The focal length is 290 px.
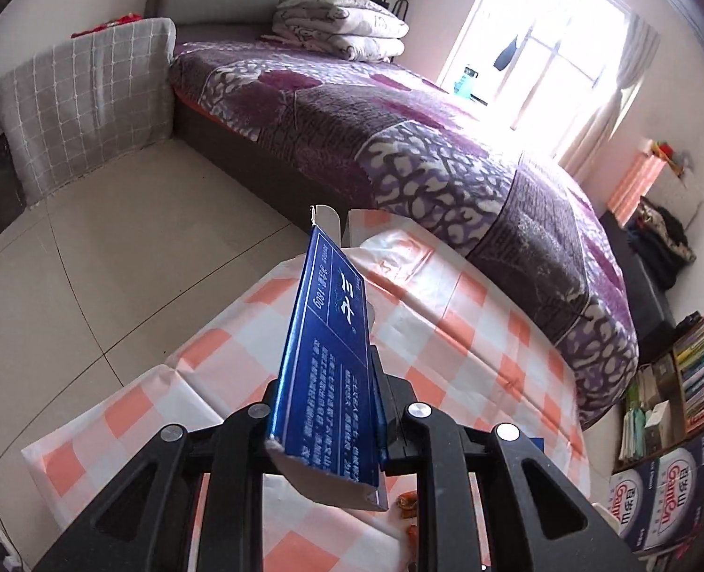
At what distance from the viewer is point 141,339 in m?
0.465

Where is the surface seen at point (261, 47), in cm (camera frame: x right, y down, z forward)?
(-39.5, -108.4, 93.3)

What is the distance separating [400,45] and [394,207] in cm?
160.2

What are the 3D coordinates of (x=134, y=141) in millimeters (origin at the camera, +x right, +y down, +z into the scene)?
(-799, -538, 749)

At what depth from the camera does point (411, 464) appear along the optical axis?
6.5 cm

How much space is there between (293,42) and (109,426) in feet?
5.545

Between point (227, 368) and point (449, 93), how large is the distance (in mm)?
1808

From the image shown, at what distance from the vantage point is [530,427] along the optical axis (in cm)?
31.8

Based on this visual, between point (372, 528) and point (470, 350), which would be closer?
point (372, 528)

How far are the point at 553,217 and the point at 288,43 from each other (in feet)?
4.871

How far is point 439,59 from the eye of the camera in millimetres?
1785

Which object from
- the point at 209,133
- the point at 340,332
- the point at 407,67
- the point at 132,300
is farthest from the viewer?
the point at 407,67

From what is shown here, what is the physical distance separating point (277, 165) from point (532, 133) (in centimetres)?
227.8

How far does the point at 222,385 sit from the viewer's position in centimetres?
24.6

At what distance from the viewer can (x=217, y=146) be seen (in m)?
0.774

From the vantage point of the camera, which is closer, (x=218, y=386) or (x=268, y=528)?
(x=268, y=528)

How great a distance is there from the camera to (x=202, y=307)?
22.14 inches

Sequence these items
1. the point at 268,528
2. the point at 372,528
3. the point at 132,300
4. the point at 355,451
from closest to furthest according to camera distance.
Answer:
the point at 355,451 < the point at 268,528 < the point at 372,528 < the point at 132,300

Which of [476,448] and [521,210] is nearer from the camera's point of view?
[476,448]

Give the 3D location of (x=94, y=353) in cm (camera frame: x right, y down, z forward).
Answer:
(-52.1, 13.9, 40.1)

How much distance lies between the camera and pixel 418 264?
1.422ft

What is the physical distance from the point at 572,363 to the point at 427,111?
0.836 m

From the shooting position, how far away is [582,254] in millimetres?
551
